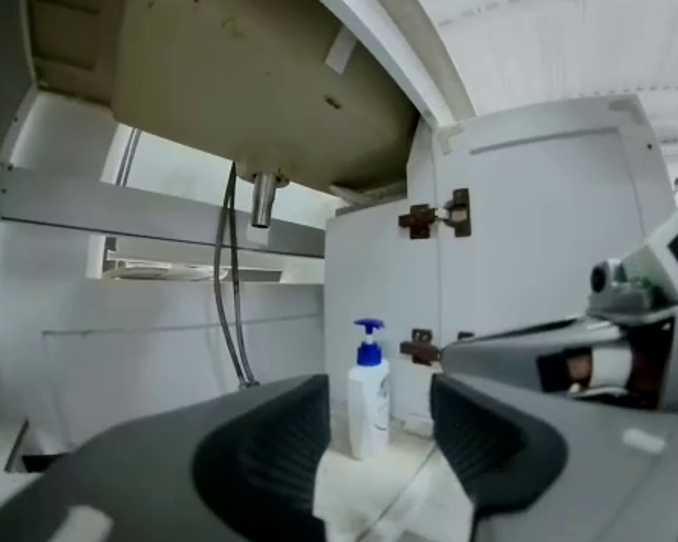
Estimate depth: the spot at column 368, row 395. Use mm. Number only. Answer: 243
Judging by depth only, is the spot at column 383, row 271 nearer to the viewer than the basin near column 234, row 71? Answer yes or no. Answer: no
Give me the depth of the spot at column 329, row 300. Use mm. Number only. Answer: 431
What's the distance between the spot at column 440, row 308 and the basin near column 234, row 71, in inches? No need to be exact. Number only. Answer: 14
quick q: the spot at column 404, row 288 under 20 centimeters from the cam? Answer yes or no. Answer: no
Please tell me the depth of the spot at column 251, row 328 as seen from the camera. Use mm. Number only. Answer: 573
